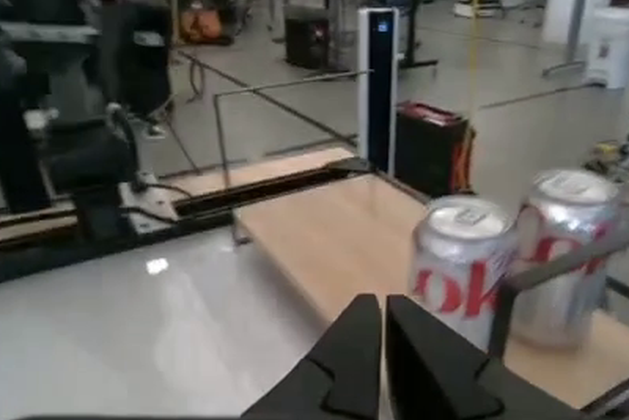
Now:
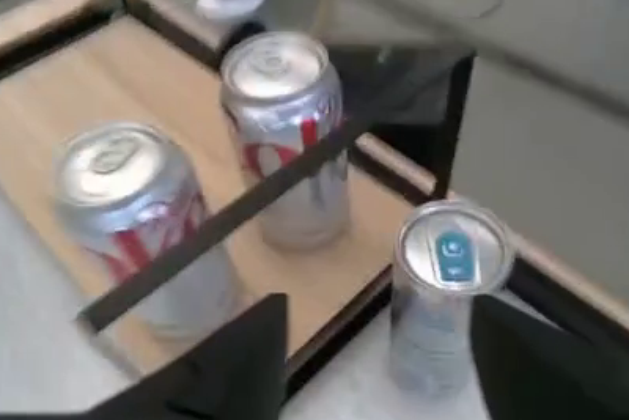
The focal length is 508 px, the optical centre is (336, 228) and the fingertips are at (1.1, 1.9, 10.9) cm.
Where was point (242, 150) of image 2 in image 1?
[535, 243]
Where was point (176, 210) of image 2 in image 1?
[507, 262]
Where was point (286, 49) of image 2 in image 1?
[581, 179]
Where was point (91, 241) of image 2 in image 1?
[441, 266]
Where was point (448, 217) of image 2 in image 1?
out of view
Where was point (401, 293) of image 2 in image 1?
out of view
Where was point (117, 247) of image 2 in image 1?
[465, 274]
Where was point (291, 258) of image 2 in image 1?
[536, 355]
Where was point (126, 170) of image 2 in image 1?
[481, 224]
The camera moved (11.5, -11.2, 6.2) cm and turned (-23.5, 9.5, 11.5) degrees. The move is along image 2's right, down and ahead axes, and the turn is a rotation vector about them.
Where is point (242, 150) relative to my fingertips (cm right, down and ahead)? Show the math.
In image 1: (535, 243)
Lens distortion: small
With the camera's turn undone = (535, 243) rotated by (23.5, -9.5, -11.5) degrees = (433, -4)
Parallax in x = 433 - 242 = 191 px
Pixels from centre = 433 - 336 = 97 px
Depth = (focal length × move right - pixels from centre × move ahead) / parallax = (508 × 11.5 - 97 × 6.2) / 191 = (5842 - 601.4) / 191 = 5240.6 / 191 = 27.4 cm
Right of the camera = (x - centre x) × depth / focal length = (242 - 336) × 27.4 / 508 = -5.1 cm
Down from the camera = (y - centre y) × depth / focal length = (150 - 228) × 27.4 / 508 = -4.2 cm
Offset = (right, down, depth) - fingertips = (-5.1, -4.2, 27.4) - (1.1, 1.9, 10.9) = (-6.2, -6.1, 16.5) cm
Is that point where the fingertips would close? no
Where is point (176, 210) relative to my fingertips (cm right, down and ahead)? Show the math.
In image 1: (507, 262)
Lens distortion: small
With the camera's turn undone = (507, 262) rotated by (23.5, -9.5, -11.5) degrees = (407, 22)
Parallax in x = 407 - 176 = 231 px
Pixels from centre = 407 - 336 = 71 px
Depth = (focal length × move right - pixels from centre × move ahead) / parallax = (508 × 11.5 - 71 × 6.2) / 231 = (5842 - 440.2) / 231 = 5401.8 / 231 = 23.4 cm
Right of the camera = (x - centre x) × depth / focal length = (176 - 336) × 23.4 / 508 = -7.4 cm
Down from the camera = (y - centre y) × depth / focal length = (210 - 228) × 23.4 / 508 = -0.8 cm
Offset = (right, down, depth) - fingertips = (-7.4, -0.8, 23.4) - (1.1, 1.9, 10.9) = (-8.5, -2.7, 12.5) cm
Is that point where the fingertips would close? no
